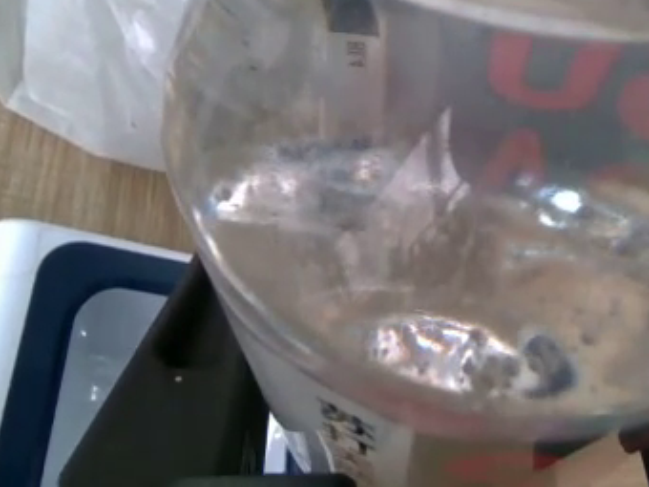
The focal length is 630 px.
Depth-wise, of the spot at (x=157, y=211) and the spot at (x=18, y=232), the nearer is the spot at (x=18, y=232).
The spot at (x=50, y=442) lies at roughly 207 mm from the camera.
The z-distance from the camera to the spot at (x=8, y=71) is 229 mm.
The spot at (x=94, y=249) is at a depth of 219 mm.
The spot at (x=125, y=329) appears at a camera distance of 226 mm.
